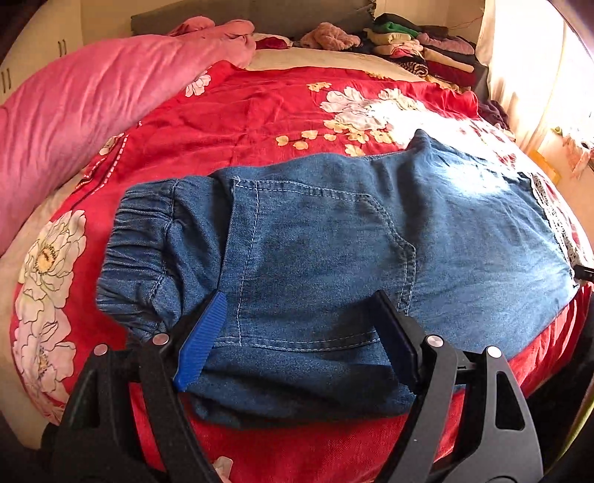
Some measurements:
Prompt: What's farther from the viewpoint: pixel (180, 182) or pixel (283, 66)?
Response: My answer is pixel (283, 66).

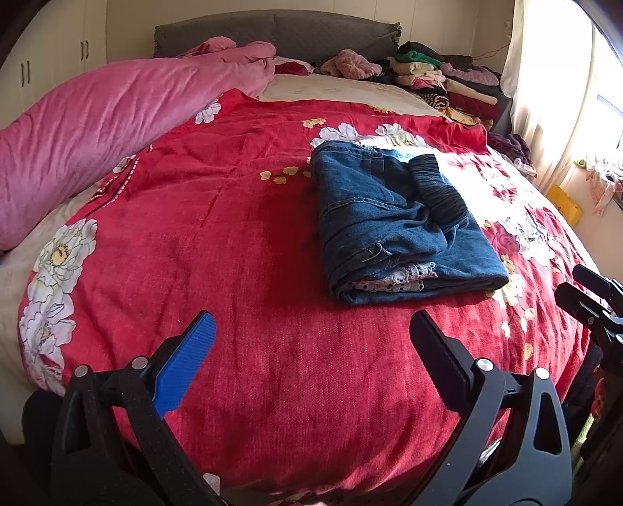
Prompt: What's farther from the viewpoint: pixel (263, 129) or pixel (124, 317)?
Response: My answer is pixel (263, 129).

